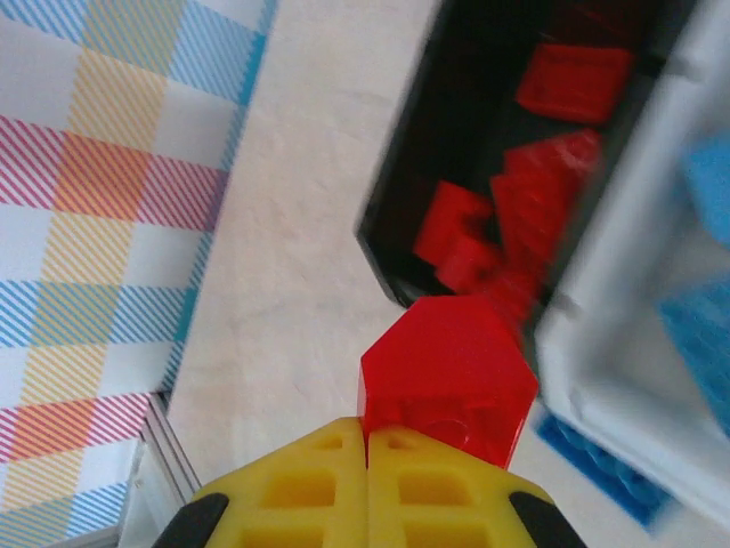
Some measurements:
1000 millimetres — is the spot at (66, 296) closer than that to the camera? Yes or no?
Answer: yes
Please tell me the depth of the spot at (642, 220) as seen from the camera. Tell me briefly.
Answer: Depth: 163 millimetres.
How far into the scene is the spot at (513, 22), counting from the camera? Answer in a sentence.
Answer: The camera is 226 millimetres from the spot at (513, 22).
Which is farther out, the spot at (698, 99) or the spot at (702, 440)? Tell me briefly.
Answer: Looks like the spot at (702, 440).
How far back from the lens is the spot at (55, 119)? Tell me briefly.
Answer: Depth: 454 millimetres.
